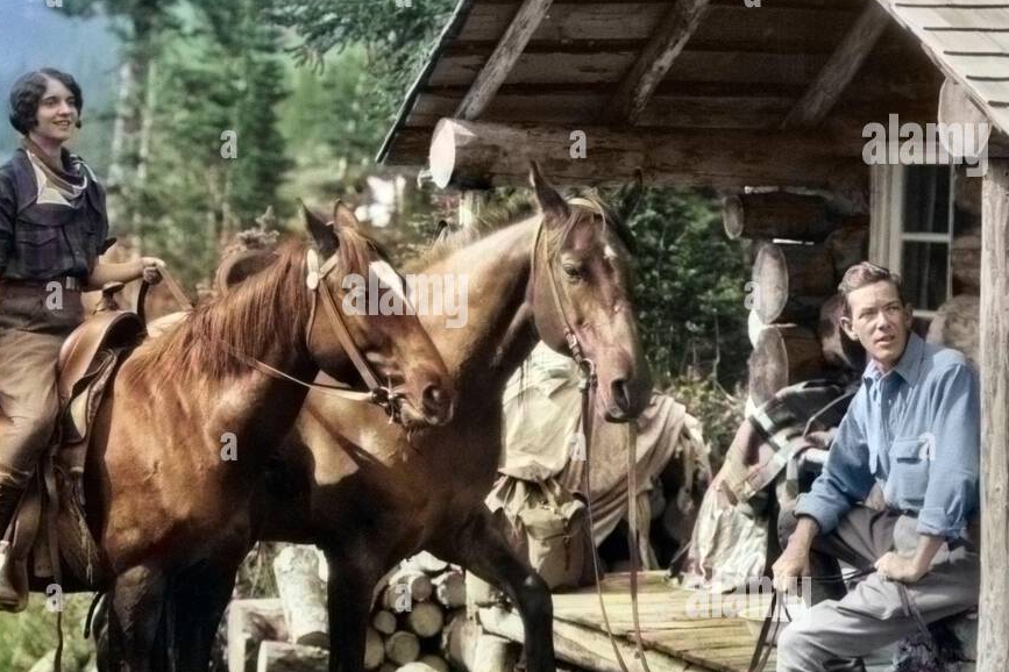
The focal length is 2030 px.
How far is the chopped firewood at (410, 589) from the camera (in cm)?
1043.8
